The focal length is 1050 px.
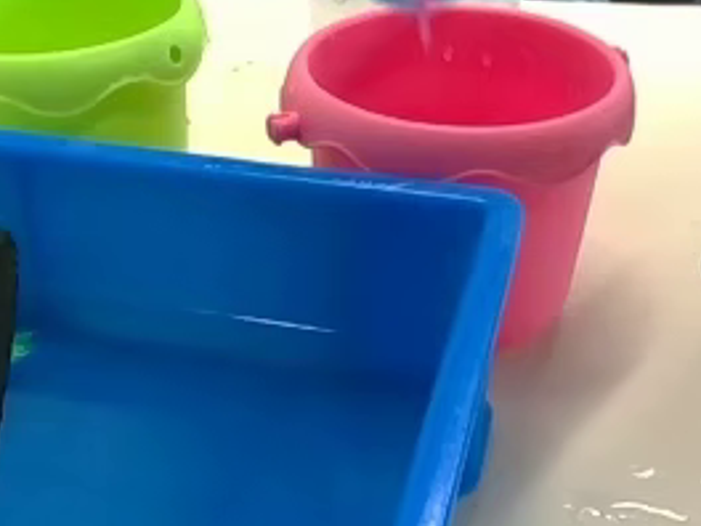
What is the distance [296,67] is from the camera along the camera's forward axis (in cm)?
34.0

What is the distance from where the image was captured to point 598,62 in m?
0.351

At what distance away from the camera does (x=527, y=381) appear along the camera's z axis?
34.9cm

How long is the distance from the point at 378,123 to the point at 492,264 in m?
0.068

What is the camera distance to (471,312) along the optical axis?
248 mm

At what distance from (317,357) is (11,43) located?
0.640 feet

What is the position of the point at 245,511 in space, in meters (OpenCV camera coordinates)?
(-0.029, 0.068, 0.283)

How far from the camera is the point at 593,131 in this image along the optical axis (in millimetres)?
316

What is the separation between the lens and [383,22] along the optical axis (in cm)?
37.5

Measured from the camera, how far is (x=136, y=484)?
0.291 metres

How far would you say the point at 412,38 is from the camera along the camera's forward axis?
0.382 metres

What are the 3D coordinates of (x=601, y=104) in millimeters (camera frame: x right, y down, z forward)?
(75, -47, 320)

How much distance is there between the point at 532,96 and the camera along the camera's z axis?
379 millimetres

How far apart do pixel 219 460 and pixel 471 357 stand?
0.101 meters

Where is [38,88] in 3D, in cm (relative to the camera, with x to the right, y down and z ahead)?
(-10.4, -5.8, 34.5)

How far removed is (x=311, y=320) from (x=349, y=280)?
0.020 metres

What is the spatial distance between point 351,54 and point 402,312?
0.105 meters
